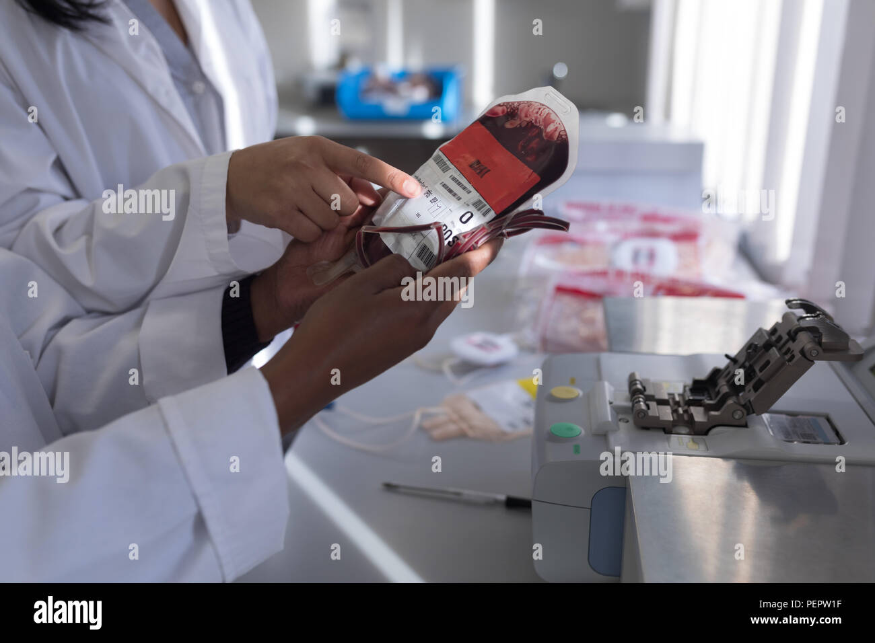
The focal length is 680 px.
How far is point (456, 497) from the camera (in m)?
0.95
